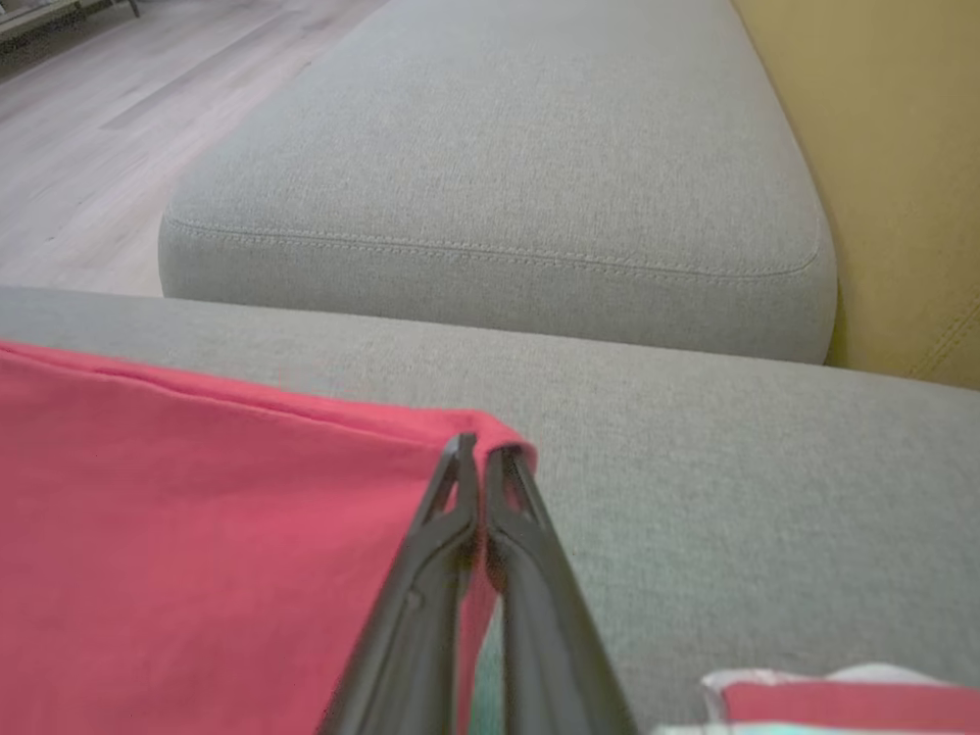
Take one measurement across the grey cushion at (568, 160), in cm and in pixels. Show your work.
Actual span ≈ 47.9 cm
Edge pixels: (240, 127), (811, 185)
Span in the image = √((811 − 240)² + (185 − 127)²) = 574 px
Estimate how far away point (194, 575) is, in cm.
15.5
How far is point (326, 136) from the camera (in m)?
0.412
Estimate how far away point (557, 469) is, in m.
0.184
